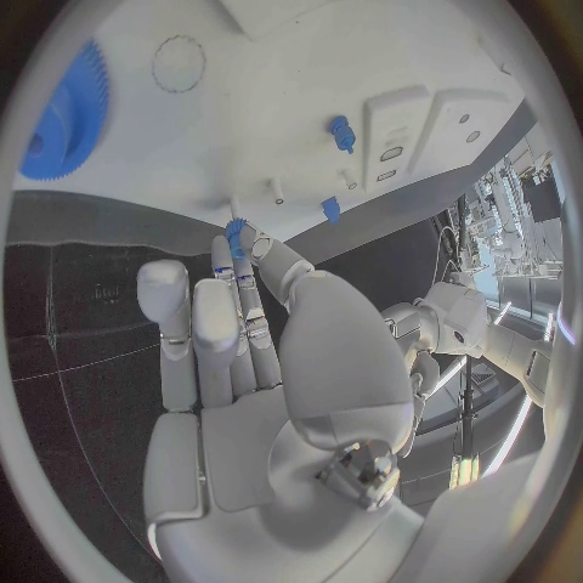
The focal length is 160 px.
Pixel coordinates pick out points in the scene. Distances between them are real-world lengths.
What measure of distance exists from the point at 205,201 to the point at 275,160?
6.7 centimetres

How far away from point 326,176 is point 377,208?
176mm

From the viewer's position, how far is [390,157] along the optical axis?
0.121 m

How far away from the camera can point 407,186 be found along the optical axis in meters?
0.199

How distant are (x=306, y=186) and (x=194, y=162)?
0.367 ft

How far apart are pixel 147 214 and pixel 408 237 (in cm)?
75.8

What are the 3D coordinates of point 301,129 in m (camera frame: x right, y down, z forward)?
(0.011, -0.089, 0.091)

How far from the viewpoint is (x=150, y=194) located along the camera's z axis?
90 millimetres

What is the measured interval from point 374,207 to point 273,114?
252 millimetres

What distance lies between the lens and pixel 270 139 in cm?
9.2

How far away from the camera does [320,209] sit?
0.219m

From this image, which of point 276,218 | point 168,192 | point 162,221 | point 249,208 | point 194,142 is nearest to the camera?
point 194,142

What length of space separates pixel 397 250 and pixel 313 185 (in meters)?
0.574

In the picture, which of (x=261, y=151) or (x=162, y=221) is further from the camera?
(x=162, y=221)

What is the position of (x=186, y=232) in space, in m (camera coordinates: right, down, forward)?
(-0.112, -0.053, 0.160)

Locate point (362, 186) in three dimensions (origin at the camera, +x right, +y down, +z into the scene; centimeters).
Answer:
(9.9, -10.8, 18.2)

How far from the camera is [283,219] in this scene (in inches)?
8.46

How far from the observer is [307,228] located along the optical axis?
0.276 metres

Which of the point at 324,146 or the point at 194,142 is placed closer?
the point at 194,142

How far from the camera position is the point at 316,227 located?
282 millimetres

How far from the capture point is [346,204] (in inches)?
8.84

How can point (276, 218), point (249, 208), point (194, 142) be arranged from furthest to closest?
point (276, 218), point (249, 208), point (194, 142)
